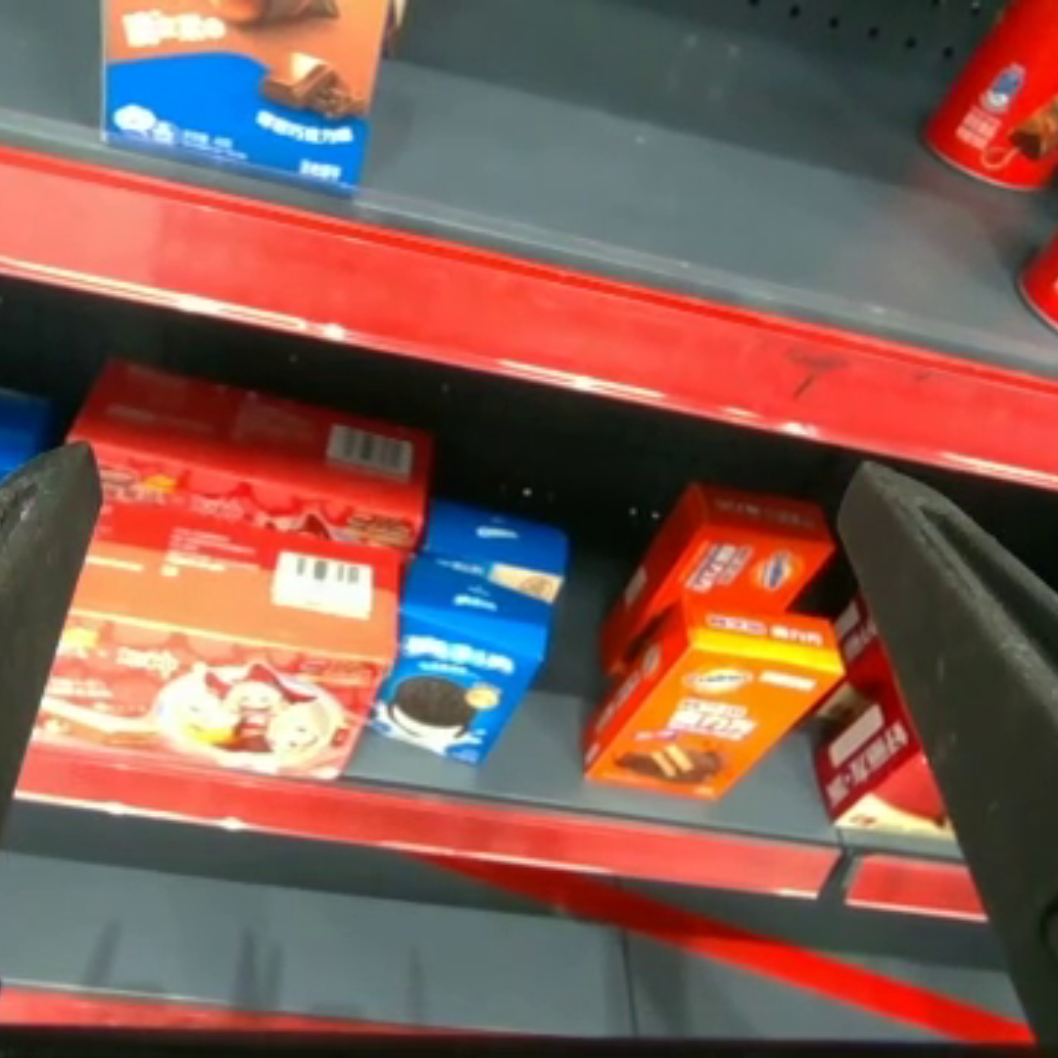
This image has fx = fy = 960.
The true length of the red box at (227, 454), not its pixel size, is nine inches.
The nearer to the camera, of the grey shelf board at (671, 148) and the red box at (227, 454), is the grey shelf board.
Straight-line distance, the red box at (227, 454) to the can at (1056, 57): nineteen inches.
